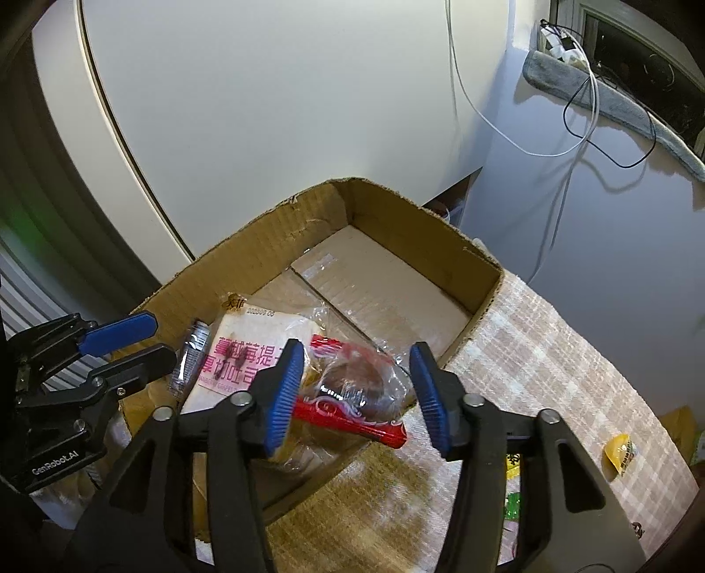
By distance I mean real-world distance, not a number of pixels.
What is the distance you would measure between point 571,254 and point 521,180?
0.211 m

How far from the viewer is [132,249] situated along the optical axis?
171mm

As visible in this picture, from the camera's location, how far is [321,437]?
0.158 m

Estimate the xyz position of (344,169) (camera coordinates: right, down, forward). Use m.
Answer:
(-0.012, -0.129, 0.306)

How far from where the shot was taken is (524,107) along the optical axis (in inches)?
15.38

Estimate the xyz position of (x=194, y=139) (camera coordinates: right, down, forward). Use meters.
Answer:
(-0.127, -0.110, 0.166)

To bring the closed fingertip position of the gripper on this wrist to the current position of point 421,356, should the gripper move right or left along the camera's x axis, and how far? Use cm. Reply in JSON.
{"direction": "right", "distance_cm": 2.6}

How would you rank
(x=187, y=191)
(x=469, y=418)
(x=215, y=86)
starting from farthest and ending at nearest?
1. (x=187, y=191)
2. (x=215, y=86)
3. (x=469, y=418)

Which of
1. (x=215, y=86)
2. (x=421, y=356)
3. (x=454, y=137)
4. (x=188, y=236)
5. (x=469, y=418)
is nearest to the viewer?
(x=469, y=418)

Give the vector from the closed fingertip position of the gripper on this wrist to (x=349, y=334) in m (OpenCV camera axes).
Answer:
(-0.005, 0.006, 0.075)

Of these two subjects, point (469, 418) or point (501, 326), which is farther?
point (501, 326)

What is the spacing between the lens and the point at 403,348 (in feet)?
0.640

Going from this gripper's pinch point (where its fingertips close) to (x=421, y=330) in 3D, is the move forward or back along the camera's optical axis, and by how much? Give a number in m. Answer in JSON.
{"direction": "forward", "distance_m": 0.073}

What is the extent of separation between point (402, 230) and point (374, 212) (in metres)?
0.034

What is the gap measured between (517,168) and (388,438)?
0.620 meters

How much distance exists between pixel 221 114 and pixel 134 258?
14.2cm

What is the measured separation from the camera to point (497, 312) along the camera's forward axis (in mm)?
210

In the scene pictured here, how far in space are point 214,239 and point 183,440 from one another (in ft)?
0.719

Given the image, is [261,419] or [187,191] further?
[187,191]

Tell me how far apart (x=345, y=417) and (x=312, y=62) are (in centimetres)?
27.1

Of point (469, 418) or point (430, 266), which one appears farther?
point (430, 266)

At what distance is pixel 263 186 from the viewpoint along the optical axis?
0.246 meters

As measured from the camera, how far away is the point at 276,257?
0.765 feet

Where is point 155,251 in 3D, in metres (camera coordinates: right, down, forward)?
(-0.175, -0.024, 0.191)

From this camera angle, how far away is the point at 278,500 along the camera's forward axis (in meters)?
0.130

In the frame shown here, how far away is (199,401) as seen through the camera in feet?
0.464

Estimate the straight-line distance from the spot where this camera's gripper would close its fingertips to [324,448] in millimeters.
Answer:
84
